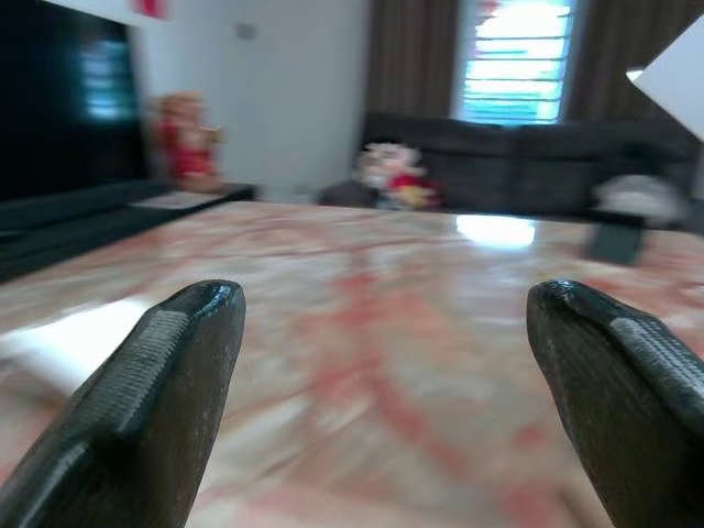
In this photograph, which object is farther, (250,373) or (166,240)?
(166,240)

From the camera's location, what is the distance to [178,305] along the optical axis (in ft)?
0.257

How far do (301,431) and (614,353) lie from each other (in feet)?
0.749

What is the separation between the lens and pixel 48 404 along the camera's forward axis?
0.938 ft

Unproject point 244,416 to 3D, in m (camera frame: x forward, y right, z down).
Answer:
(0.279, -0.069, 0.097)

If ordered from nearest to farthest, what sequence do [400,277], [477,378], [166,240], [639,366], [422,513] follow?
[639,366]
[422,513]
[477,378]
[400,277]
[166,240]

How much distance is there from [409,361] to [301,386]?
8.5cm

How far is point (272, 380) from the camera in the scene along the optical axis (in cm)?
31.6

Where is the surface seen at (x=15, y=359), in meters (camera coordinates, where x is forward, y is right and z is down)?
(0.285, -0.216, 0.062)

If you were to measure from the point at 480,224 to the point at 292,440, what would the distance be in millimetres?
632

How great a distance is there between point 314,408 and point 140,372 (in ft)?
0.785

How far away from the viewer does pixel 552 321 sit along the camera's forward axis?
0.290 feet

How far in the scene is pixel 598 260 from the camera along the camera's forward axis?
1.912 ft

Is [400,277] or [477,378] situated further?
[400,277]

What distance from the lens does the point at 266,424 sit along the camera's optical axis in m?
0.273

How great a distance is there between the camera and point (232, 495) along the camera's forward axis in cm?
22.3

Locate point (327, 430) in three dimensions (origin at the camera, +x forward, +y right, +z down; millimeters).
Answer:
(268, -17, 101)

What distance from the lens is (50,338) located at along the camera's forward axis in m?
0.306

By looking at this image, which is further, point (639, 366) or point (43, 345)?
point (43, 345)

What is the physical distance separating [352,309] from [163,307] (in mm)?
354

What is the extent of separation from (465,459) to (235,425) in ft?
0.447

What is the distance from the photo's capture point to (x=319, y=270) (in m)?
0.528

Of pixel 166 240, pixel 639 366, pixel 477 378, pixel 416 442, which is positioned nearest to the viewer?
pixel 639 366
